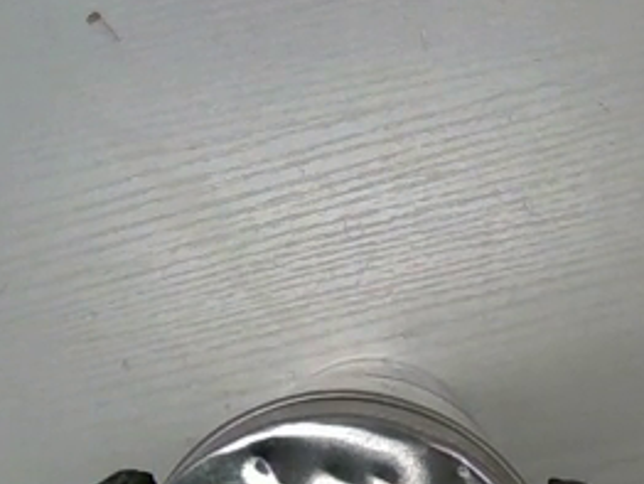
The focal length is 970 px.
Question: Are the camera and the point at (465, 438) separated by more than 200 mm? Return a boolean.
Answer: false

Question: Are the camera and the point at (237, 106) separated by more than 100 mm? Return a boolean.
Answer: true

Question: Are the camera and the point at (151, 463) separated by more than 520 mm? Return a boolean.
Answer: false

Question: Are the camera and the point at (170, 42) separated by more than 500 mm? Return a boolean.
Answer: false

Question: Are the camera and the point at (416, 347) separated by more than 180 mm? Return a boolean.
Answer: true

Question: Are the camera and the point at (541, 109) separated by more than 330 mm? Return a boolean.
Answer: false

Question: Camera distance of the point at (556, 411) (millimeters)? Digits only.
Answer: 253

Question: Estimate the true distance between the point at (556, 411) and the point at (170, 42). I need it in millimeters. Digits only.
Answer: 142

